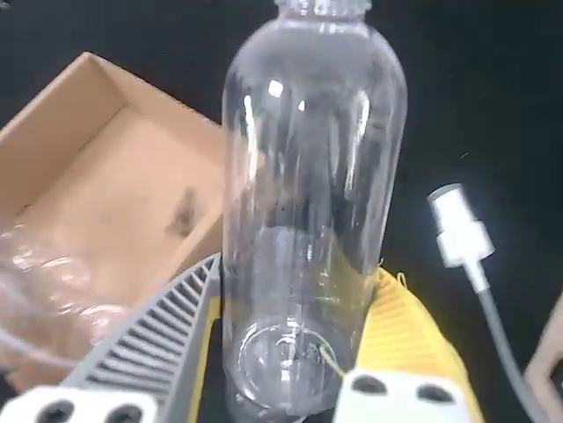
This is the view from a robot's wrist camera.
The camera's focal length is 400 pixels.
From the lens, the spot at (46, 305) is about 27.5 centimetres away.
Measured from the camera, the closer of the spot at (147, 192) and the spot at (482, 231) is the spot at (482, 231).
Measured from the camera, the spot at (163, 243) is 27.5 centimetres away.
The camera's distance to the spot at (537, 115) comes out to 26.9 centimetres.
How much farther the spot at (63, 179) is than the spot at (30, 381) from the camera: 7.4 centimetres.
